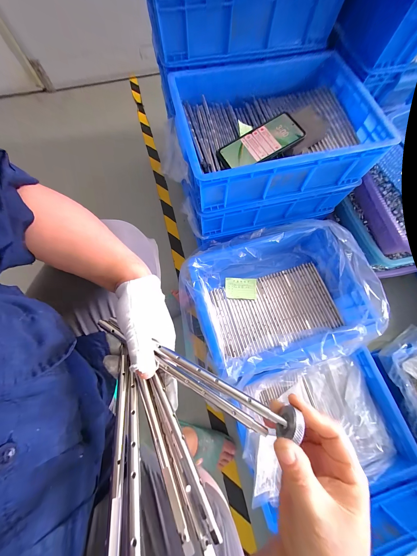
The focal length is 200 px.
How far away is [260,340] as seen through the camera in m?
0.55

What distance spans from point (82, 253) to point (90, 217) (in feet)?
0.20

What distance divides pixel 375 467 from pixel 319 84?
924 mm

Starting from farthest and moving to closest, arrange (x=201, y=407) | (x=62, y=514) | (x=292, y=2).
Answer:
(x=201, y=407), (x=292, y=2), (x=62, y=514)

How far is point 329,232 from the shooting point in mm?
527

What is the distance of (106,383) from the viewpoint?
0.33 meters

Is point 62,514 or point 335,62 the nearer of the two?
point 62,514

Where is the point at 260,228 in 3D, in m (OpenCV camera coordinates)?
(0.147, -0.141, 0.553)

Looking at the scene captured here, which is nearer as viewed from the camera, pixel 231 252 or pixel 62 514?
pixel 62 514

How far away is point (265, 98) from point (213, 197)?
0.989 feet

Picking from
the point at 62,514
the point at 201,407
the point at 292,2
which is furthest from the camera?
the point at 201,407

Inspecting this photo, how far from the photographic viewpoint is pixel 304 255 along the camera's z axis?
609mm

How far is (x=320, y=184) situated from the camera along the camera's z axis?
450 millimetres

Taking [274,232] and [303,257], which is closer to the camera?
[274,232]

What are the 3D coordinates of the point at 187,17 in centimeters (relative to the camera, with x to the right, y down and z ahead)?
(-4.3, -52.3, 39.4)

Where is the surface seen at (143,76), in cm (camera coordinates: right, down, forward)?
(-35.9, -110.9, 107.7)

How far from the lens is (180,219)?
749mm

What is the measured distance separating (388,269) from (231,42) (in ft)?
2.45

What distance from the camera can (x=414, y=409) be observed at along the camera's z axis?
494mm

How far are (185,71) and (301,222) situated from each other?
0.44 meters

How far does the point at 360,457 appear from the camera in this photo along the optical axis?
18.68 inches

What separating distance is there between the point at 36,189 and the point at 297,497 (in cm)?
38.1

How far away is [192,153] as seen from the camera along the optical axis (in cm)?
37.4
